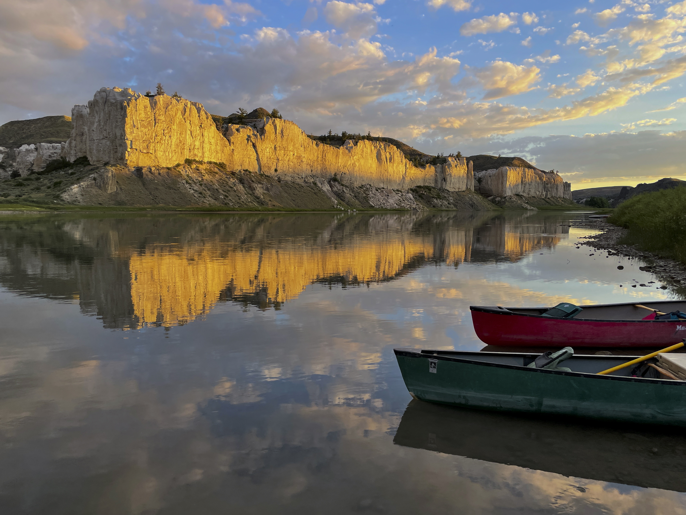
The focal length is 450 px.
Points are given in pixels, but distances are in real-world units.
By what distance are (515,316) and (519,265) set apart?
51.0 feet

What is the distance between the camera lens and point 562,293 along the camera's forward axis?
56.5 ft

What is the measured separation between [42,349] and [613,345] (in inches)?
515

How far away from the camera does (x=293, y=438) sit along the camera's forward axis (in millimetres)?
6352

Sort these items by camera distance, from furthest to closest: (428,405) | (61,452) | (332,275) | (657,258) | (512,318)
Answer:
1. (657,258)
2. (332,275)
3. (512,318)
4. (428,405)
5. (61,452)

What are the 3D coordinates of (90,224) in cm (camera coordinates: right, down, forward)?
(-2779, -363, 4891)

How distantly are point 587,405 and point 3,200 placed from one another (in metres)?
95.6

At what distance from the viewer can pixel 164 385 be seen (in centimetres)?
806

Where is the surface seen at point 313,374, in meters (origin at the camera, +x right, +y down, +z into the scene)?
(-0.58, 2.29, 8.70)

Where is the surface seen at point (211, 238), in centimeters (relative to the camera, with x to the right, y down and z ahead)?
(-1076, -155, 3647)

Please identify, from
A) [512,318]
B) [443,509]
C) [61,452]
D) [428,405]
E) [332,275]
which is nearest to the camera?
[443,509]

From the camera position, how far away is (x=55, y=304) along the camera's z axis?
14125 millimetres

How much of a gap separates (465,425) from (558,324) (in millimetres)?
4633

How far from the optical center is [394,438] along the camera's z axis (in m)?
6.55

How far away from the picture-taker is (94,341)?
34.4 feet

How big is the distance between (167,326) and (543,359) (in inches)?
359

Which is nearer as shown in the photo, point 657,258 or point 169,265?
point 169,265

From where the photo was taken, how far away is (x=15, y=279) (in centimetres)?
1808

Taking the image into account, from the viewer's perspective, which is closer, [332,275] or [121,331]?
[121,331]

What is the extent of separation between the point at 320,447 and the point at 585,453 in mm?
3754

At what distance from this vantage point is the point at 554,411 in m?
6.89

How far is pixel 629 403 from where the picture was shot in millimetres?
6594
